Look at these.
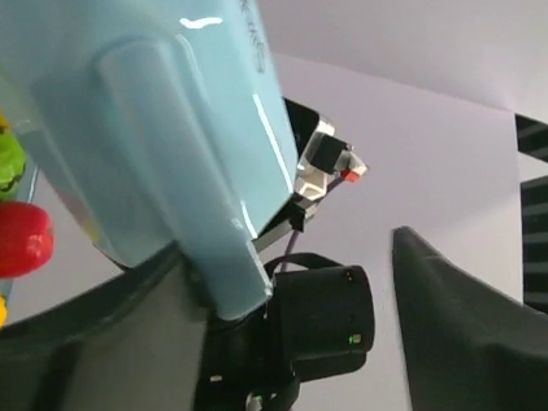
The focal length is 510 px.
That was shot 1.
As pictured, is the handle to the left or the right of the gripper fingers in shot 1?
left

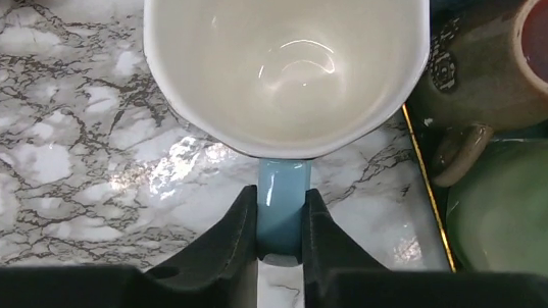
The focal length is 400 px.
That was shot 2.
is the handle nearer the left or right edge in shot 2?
right

